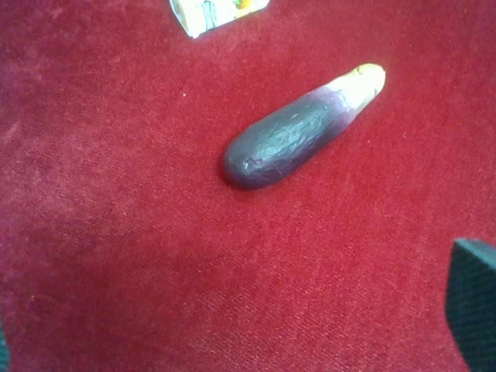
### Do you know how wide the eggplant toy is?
About 3.9 centimeters across.

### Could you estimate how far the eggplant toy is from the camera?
36.6 centimeters or so.

